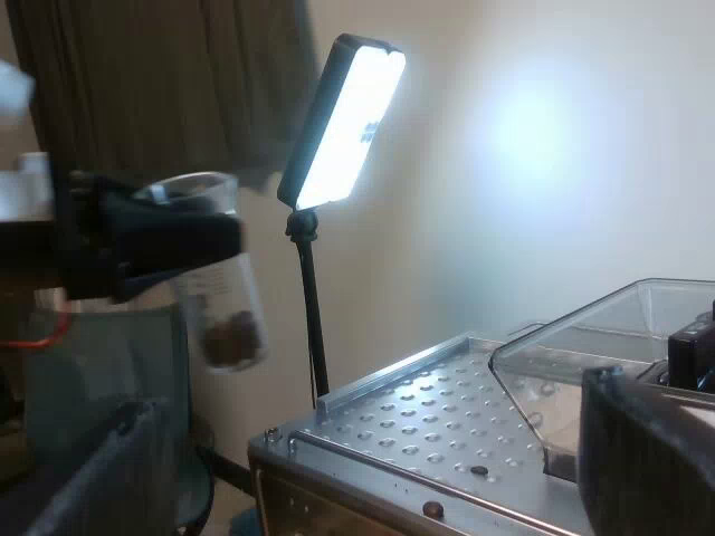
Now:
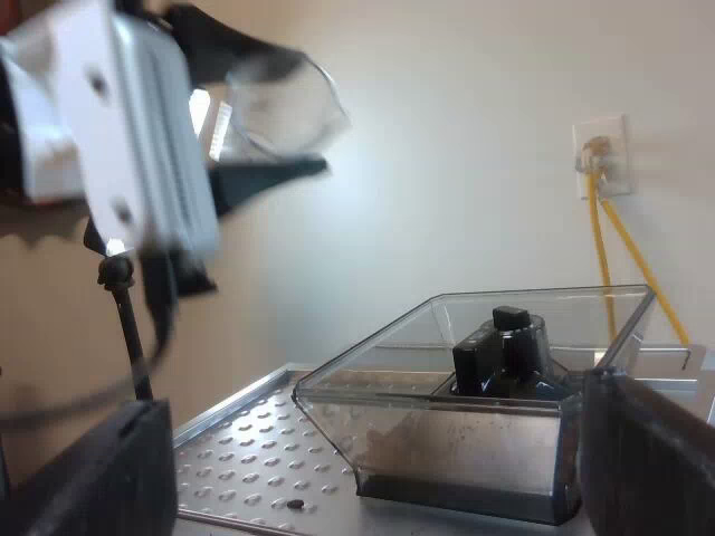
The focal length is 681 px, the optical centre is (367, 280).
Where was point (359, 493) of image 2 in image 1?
[546, 471]
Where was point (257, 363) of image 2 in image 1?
[422, 327]
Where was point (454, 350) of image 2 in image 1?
[669, 339]
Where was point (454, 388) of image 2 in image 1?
[663, 378]
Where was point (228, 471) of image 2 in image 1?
[410, 427]
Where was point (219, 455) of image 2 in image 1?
[401, 409]
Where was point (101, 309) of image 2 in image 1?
[282, 259]
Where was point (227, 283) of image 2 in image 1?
[401, 246]
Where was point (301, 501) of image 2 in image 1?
[485, 469]
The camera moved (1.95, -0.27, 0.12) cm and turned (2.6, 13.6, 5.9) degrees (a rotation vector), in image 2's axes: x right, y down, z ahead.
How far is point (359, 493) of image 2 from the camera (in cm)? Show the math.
In image 1: (546, 471)
Lens distortion: small
With the camera's turn undone = (546, 471) rotated by (-2.6, -13.6, -5.9) degrees = (401, 486)
Parallax in x = 401 - 359 = 42 px
Pixels from centre = 401 - 367 = 34 px
Depth = (focal length × move right - pixels from centre × move ahead) / parallax = (681 × 1.95 - 34 × 0.12) / 42 = (1327.95 - 4.08) / 42 = 1323.87 / 42 = 31.5 cm
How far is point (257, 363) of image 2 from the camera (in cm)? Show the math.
In image 1: (422, 327)
Lens distortion: small
With the camera's turn undone = (422, 327) rotated by (-2.6, -13.6, -5.9) degrees = (266, 361)
Parallax in x = 266 - 257 = 9 px, too small to triangulate
Depth ≈ 149.7 cm
